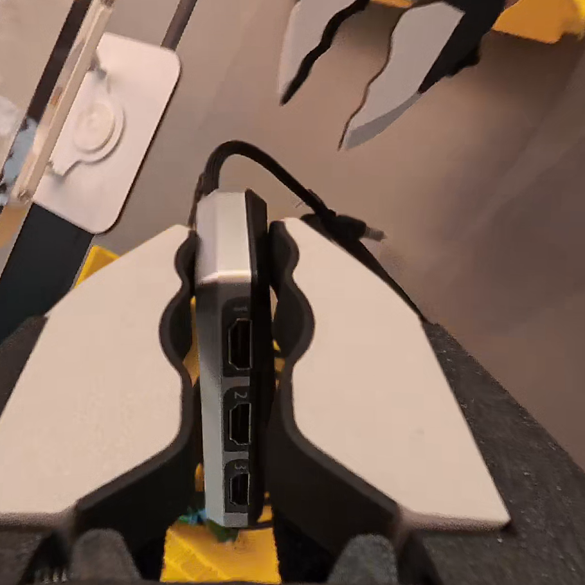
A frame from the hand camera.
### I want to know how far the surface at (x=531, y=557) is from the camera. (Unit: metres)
0.065 m.

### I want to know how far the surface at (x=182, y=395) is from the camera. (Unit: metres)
0.078 m.

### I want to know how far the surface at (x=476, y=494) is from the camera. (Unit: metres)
0.070 m.

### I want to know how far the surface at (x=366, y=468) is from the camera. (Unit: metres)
0.071 m.

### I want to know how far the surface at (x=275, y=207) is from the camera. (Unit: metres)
0.509 m.

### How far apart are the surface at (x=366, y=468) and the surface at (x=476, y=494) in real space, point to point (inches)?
0.5 in.

